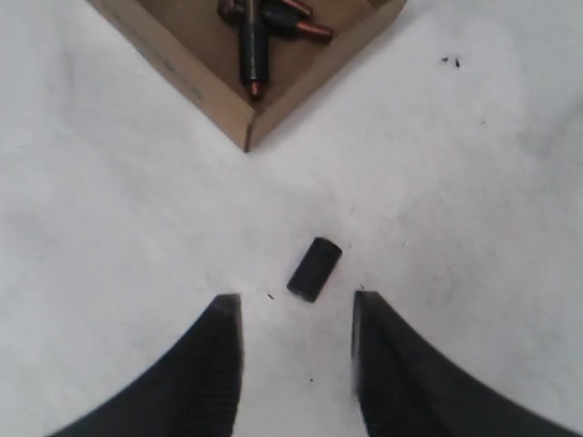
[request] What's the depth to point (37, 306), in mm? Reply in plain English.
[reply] The camera sees point (37, 306) at a depth of 210 millimetres.
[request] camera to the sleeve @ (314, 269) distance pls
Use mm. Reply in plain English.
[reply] The estimated depth of the sleeve @ (314, 269) from the camera is 233 millimetres.
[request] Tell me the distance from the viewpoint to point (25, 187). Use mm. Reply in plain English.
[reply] Looking through the camera, point (25, 187) is about 219 millimetres away.
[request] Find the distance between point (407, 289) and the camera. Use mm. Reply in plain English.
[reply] The estimated depth of point (407, 289) from the camera is 242 millimetres.
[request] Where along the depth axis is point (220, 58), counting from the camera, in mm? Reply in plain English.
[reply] From where the picture was taken, point (220, 58) is about 254 millimetres away.
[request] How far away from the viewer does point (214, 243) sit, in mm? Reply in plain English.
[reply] The camera is separated from point (214, 243) by 229 millimetres.
